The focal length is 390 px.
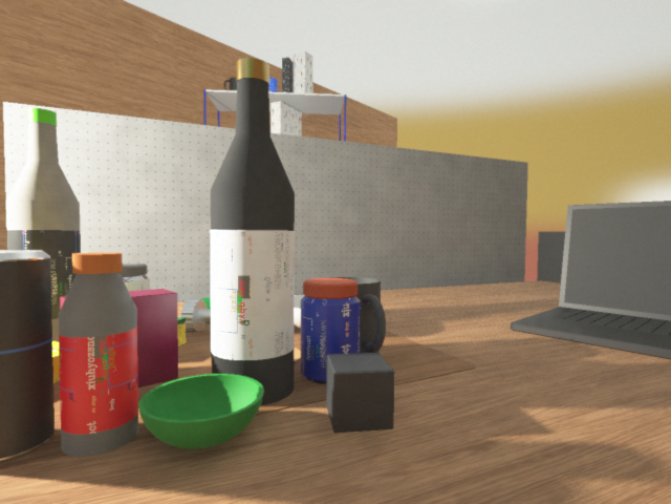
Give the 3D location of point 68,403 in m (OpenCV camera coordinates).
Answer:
(-0.175, 0.100, 0.259)

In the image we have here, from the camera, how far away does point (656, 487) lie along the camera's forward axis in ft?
0.77

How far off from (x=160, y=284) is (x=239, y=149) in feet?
2.18

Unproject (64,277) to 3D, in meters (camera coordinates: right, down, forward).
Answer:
(-0.341, 0.032, 0.496)

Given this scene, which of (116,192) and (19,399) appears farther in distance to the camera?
(116,192)

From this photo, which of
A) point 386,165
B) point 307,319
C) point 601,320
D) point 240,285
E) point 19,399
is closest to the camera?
point 19,399

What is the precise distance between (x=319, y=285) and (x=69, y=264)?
0.34m

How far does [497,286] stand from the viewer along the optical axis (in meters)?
1.16

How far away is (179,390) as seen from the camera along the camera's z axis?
0.31 m

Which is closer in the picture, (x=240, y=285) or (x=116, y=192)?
(x=240, y=285)

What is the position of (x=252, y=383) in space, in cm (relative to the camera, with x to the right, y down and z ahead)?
(-6.6, 10.5, 31.4)

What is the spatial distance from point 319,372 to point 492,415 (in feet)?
0.51

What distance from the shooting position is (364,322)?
1.454ft

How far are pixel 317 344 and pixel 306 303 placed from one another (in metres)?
0.04

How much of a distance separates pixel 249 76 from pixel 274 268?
17.0 cm

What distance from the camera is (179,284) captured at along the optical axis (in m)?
0.92

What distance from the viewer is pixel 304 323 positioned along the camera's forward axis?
0.39m

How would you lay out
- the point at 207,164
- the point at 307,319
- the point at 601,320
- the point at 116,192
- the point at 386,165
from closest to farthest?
the point at 307,319
the point at 601,320
the point at 116,192
the point at 207,164
the point at 386,165

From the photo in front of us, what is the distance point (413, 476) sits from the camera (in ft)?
0.80

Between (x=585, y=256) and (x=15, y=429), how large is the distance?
0.84 metres

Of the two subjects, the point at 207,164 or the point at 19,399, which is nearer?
the point at 19,399

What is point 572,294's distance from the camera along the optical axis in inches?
29.53

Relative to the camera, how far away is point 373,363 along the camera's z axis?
0.31 metres
